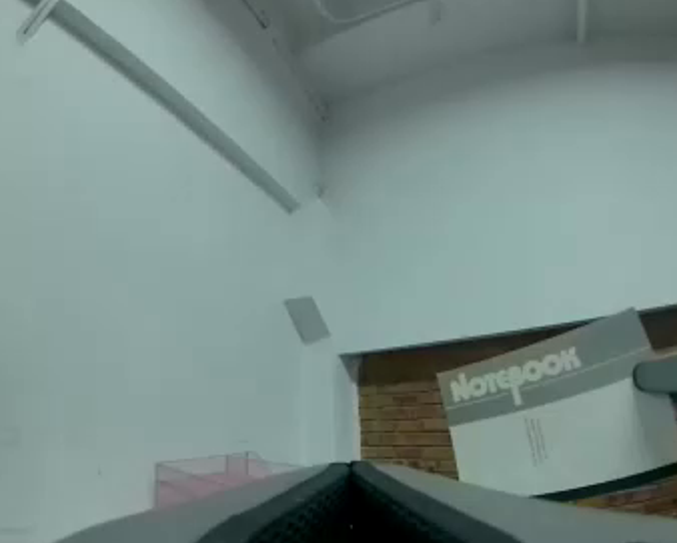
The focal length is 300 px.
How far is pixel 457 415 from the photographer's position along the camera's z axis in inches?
9.98

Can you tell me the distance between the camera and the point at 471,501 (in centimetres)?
6.3

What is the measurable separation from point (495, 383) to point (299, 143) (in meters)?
1.615

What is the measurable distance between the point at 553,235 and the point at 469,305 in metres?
0.444

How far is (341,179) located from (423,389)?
116.4 cm

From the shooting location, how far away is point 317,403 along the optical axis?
46.04 inches

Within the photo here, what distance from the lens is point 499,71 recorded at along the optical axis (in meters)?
1.494

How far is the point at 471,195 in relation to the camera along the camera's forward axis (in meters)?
1.270

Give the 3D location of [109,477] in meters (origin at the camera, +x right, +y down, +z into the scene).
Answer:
(-0.528, 0.439, 0.483)

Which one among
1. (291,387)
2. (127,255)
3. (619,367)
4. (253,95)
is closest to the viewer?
(619,367)

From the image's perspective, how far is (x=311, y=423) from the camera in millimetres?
1138

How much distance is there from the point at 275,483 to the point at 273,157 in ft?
4.657

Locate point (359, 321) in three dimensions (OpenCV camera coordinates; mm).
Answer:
(89, 212, 1268)

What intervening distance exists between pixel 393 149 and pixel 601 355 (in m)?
1.562

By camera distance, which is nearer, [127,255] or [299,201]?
[127,255]

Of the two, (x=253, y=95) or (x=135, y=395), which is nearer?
(x=135, y=395)

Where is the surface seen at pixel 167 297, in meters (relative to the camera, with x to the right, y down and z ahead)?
(-0.481, 0.061, 0.786)

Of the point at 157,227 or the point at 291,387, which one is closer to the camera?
the point at 157,227

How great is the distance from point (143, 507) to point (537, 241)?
1.535 meters

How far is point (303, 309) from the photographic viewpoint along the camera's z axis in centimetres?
125.2

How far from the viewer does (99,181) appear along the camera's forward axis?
67.2 cm

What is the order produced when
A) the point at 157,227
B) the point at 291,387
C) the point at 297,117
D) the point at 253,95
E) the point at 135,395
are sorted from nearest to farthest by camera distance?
the point at 135,395
the point at 157,227
the point at 291,387
the point at 253,95
the point at 297,117

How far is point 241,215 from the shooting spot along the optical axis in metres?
1.165
